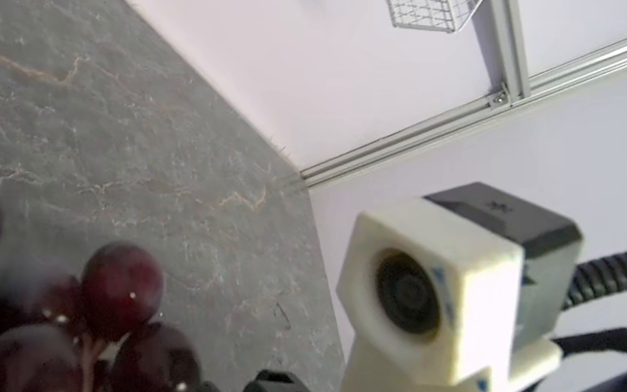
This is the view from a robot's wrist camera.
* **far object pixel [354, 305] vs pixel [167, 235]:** Pixel [167, 235]
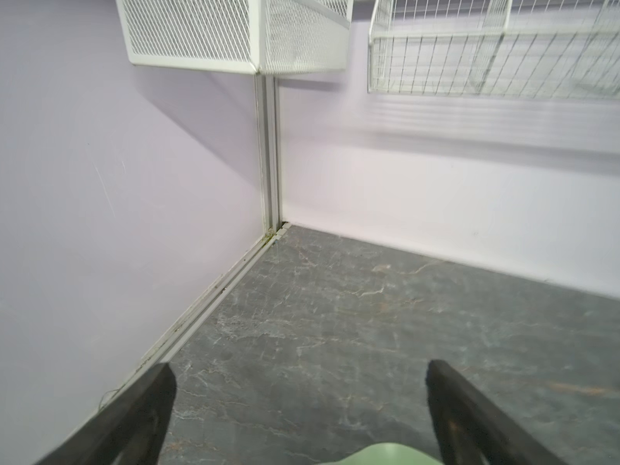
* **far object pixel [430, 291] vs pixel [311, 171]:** Pixel [311, 171]
